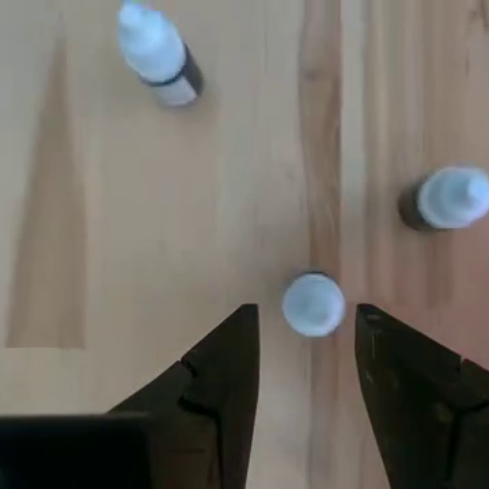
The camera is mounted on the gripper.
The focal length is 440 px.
Operator: For a person standing opposite the camera and facing it, which side of the stray bottle seen at (450, 198) is the white-capped bottle seen at (158, 56) on from their point of view, right or left?
Robot: right
Operator: Camera's view: is leftward or rightward the way to push the stray bottle seen at (450, 198) so it ends up touching the white-capped bottle seen at (158, 56)?
Robot: leftward
